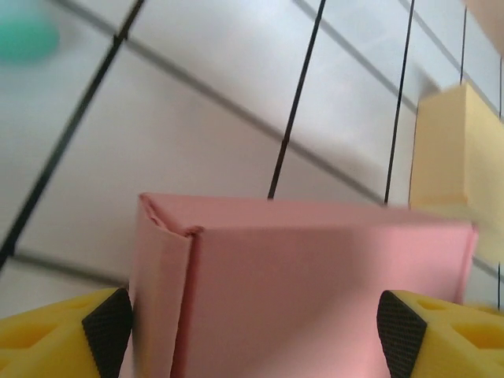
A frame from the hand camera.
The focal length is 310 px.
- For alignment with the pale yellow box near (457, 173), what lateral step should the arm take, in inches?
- It comes to 5.8 inches to the right.
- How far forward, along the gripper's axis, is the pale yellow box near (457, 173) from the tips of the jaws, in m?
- 0.137 metres in the pointing direction.
